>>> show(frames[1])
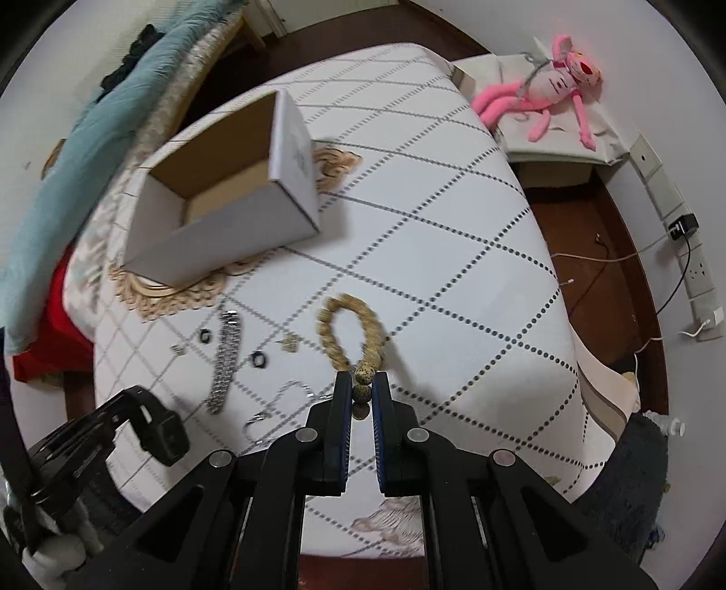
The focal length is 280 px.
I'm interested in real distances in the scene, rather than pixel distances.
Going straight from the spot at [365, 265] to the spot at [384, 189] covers 65 millimeters.
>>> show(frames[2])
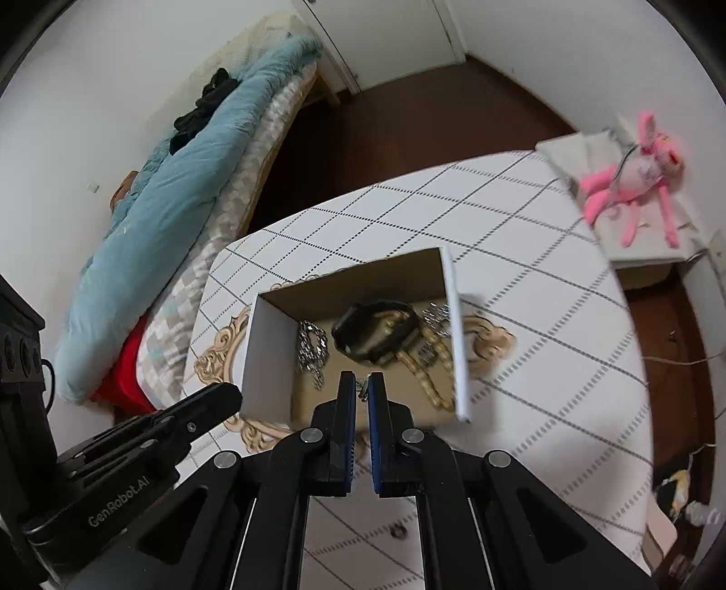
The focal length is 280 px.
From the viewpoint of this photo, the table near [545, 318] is 198 millimeters away.
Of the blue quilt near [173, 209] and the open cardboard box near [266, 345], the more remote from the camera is the blue quilt.
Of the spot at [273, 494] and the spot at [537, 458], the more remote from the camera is the spot at [537, 458].
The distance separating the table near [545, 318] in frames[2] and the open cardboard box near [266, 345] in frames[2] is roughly 248 millimeters.
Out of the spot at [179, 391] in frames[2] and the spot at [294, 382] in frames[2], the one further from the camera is the spot at [179, 391] in frames[2].
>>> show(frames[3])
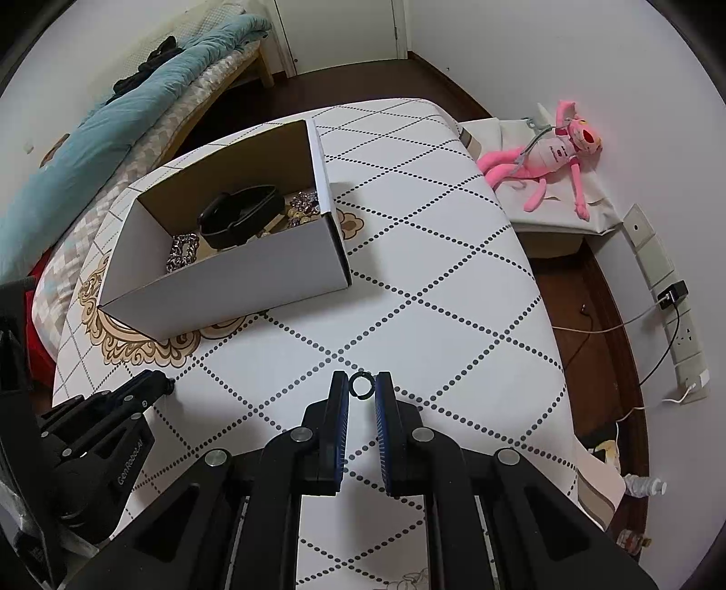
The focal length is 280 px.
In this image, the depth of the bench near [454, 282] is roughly 179 millimeters.
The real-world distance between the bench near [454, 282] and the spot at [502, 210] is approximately 87 millimeters.
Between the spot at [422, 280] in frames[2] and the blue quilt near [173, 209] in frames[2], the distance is 504 millimeters.
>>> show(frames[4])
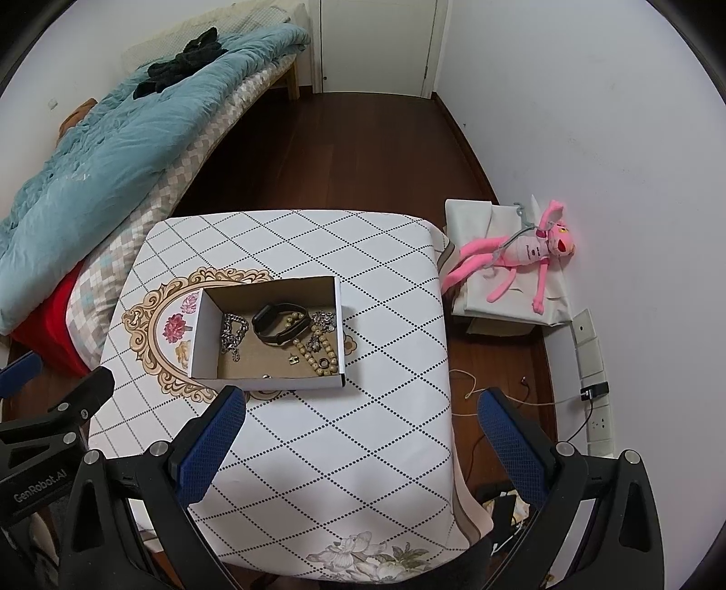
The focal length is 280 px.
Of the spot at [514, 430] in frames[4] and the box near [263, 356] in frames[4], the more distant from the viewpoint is the box near [263, 356] in frames[4].
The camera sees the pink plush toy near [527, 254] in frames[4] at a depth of 673 millimeters.
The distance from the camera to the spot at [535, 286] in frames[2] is 211 millimeters.
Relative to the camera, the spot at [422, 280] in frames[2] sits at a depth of 221 millimeters.
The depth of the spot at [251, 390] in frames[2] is 219 millimeters.
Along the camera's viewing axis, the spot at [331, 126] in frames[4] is 1400 millimeters out.
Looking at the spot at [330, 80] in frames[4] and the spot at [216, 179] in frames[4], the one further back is the spot at [330, 80] in frames[4].
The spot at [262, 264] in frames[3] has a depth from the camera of 143 millimeters.
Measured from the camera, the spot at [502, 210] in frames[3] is 202 millimeters away.
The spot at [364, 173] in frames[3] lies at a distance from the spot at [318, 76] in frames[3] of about 1941 millimeters.
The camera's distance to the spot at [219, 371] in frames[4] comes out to 333 millimeters.
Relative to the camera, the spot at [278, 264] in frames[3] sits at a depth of 147 millimeters.
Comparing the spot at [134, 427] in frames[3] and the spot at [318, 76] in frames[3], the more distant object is the spot at [318, 76] in frames[3].
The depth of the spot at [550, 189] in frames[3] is 526 millimeters.
